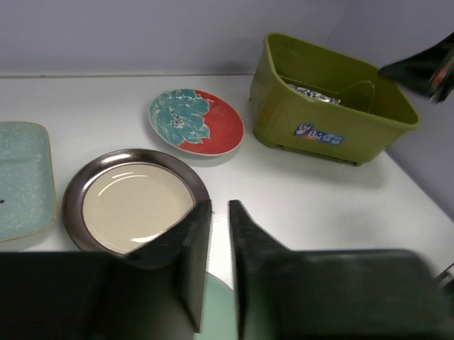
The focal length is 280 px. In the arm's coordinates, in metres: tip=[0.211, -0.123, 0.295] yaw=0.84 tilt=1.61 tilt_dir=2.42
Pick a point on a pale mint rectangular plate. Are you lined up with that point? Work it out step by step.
Pale mint rectangular plate: at (27, 188)
Spot straight below the gripper: (158, 326)
Error right in the image ≈ -0.221 m
Error up in the image ≈ 0.167 m
Image right, in the arm's axes = (cos(yaw), sin(yaw)) = (cos(0.84), sin(0.84)) = (0.667, 0.745)
Image up, in the arm's axes = (-sin(yaw), cos(yaw)) = (-0.745, 0.667)
Move = error right * image right + error up * image up = -0.221 * (0.667, 0.745) + 0.167 * (-0.745, 0.667) = (-0.272, -0.053) m
Target = tip + move = (0.211, -0.123) + (-0.272, -0.053) = (-0.061, -0.176) m
Distance to move = sqrt((-0.272)^2 + (-0.053)^2) = 0.277 m
Lined up (within 0.02 m)? 0.277 >= 0.02, so no
